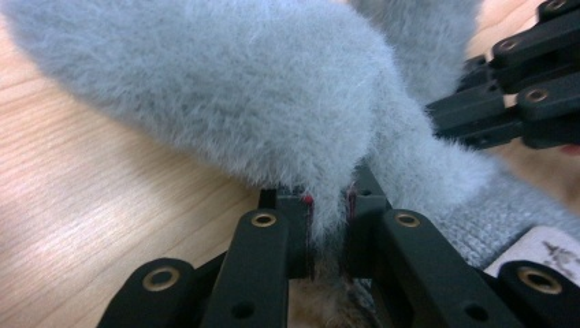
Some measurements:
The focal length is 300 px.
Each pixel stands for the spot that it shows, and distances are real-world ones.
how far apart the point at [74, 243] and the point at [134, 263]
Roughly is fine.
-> 2 centimeters.
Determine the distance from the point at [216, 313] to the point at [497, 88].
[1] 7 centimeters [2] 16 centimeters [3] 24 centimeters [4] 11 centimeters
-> 4
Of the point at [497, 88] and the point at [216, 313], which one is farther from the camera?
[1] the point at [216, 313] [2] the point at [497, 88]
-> 2
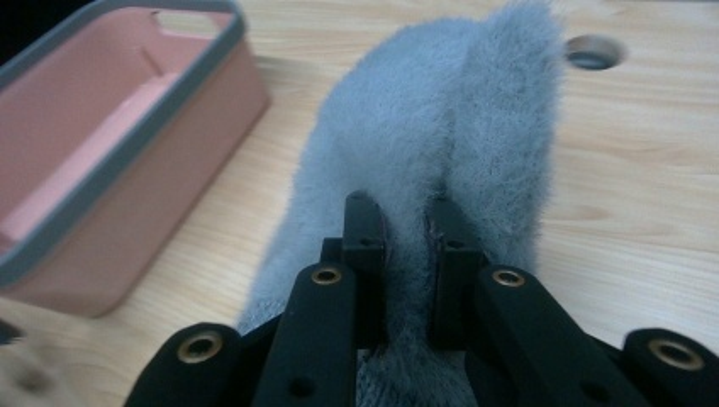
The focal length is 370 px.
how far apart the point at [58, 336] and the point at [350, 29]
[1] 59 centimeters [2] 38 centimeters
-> 2
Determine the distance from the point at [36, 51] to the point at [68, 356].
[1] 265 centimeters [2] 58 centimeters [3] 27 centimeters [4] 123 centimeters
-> 3
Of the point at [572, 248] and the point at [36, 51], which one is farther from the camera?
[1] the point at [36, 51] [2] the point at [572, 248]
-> 1
